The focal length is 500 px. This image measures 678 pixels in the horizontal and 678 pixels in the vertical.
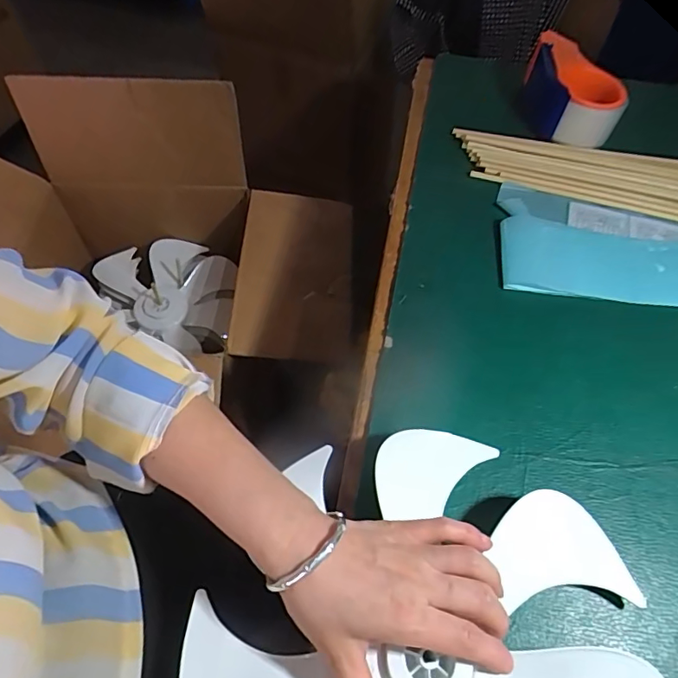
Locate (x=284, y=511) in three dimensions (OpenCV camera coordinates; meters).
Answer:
(-0.031, 0.097, 0.281)

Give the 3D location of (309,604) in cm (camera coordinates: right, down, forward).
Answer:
(-1.6, 14.1, 26.7)

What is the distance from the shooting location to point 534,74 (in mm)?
590

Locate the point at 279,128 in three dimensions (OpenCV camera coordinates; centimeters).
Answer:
(-14.3, -51.0, 121.5)

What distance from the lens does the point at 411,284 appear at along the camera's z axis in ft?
1.53

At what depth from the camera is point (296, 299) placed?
683 millimetres

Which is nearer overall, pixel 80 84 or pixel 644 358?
pixel 644 358

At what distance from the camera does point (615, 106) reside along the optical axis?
0.54 meters

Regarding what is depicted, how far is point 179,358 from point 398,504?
17.5 cm

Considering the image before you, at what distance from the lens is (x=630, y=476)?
0.37 m

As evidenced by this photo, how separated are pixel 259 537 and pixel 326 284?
464 millimetres

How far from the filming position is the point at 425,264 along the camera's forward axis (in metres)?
0.48

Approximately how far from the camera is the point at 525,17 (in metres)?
0.87

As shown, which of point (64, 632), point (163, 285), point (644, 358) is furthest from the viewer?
point (163, 285)

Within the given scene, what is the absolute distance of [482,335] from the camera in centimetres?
43.6

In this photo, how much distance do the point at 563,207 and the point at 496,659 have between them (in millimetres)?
421

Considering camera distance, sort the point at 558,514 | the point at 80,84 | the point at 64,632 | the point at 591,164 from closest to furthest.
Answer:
the point at 64,632
the point at 558,514
the point at 591,164
the point at 80,84

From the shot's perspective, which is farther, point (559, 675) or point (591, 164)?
point (591, 164)

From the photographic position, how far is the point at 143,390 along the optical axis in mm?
297

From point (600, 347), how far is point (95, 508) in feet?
1.37

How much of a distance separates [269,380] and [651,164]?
77.4 centimetres

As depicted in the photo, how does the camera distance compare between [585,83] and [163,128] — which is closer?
[585,83]

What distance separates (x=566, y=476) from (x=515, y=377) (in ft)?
0.29
